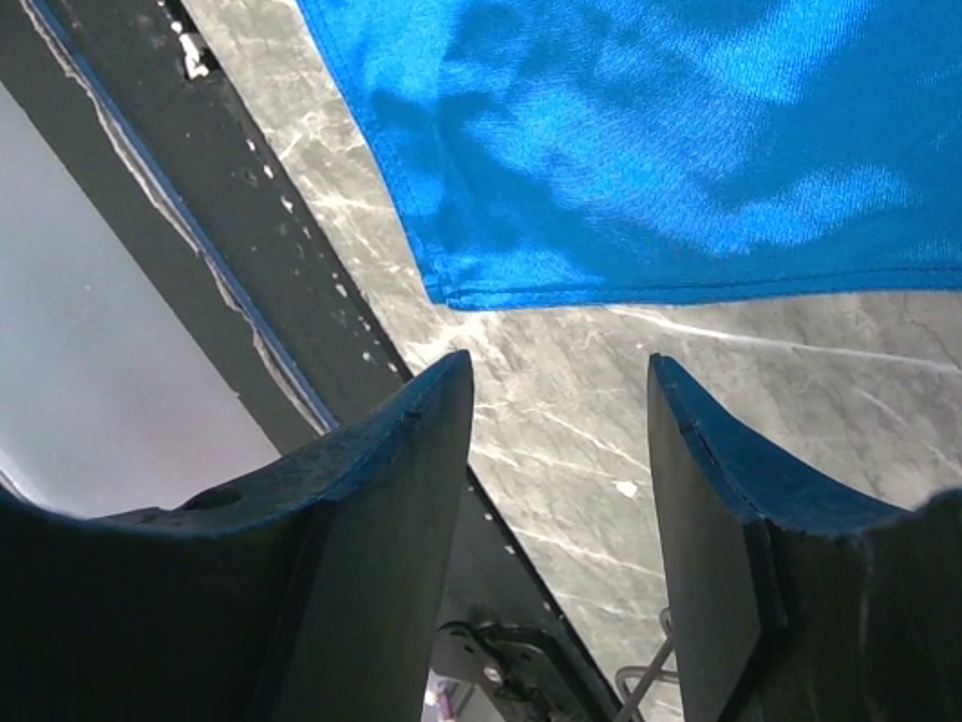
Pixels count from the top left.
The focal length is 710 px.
Input: Give the lateral move that would center the gripper on the cloth near (x=713, y=71). A rough figure will do.
Output: Right: 4 centimeters
Input: How far should the end effector advance along its axis to be level with the cloth near (x=713, y=71)? A rough figure will do.
Output: ~7 centimeters
